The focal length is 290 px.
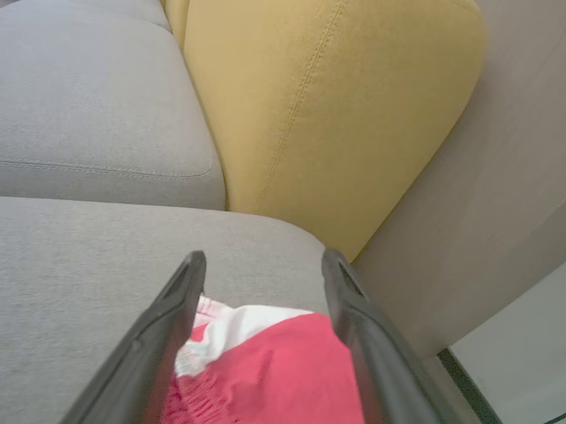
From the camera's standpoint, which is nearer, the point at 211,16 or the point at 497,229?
the point at 497,229

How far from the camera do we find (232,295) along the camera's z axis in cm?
25.3

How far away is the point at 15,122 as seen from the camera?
0.37 meters

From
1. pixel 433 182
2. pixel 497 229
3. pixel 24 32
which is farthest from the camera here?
pixel 24 32

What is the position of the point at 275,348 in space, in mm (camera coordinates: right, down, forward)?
(-5, 92, 189)

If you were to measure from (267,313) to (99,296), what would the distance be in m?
0.13

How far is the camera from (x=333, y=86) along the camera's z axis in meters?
0.38

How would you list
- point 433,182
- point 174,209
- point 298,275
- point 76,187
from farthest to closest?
point 433,182
point 76,187
point 174,209
point 298,275

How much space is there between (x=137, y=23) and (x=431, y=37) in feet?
3.65

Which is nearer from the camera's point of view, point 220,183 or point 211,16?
point 220,183

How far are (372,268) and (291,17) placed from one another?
1.551 feet

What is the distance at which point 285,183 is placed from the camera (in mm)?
455

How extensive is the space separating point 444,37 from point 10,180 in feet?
1.92

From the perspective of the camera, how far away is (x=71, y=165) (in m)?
0.37

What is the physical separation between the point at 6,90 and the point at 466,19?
26.09 inches

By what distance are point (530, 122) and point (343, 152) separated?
9.66 inches

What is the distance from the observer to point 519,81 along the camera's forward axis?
1.393ft

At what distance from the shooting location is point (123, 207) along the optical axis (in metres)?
0.32

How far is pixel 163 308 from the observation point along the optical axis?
0.08 metres

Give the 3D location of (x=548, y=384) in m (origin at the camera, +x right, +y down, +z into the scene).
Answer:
(0.487, 0.315, 0.520)

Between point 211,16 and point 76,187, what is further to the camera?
point 211,16

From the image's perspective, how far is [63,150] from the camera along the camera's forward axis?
1.231 feet

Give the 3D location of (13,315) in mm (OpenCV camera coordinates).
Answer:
(-177, 68, 168)
